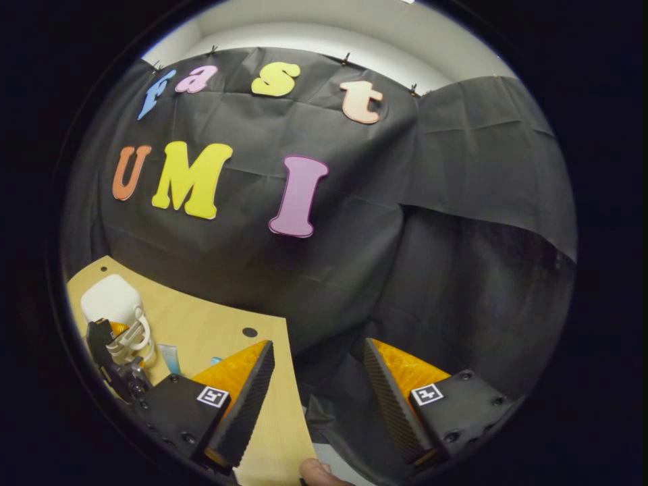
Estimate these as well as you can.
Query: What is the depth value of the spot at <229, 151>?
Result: 66.6 centimeters.
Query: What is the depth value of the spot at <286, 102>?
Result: 67.5 centimeters.
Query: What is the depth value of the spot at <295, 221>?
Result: 75.7 centimeters.
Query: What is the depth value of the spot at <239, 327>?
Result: 67.9 centimeters.
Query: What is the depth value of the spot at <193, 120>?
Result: 59.9 centimeters.
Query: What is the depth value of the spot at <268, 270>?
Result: 79.3 centimeters.
